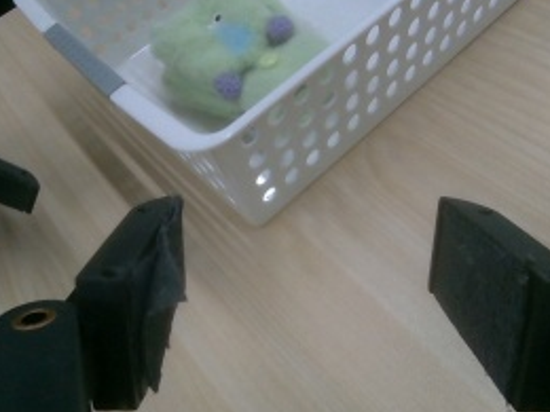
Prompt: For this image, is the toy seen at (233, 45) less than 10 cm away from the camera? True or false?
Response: false

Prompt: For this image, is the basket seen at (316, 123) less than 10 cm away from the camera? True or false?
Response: false

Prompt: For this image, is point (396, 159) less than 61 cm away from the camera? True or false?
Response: true

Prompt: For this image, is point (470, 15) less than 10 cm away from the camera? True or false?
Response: false

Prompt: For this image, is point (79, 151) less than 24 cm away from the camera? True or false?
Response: false

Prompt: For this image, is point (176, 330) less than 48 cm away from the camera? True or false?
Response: true

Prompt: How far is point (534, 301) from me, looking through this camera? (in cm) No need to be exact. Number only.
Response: 7

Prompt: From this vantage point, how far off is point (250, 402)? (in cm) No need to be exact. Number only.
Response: 20

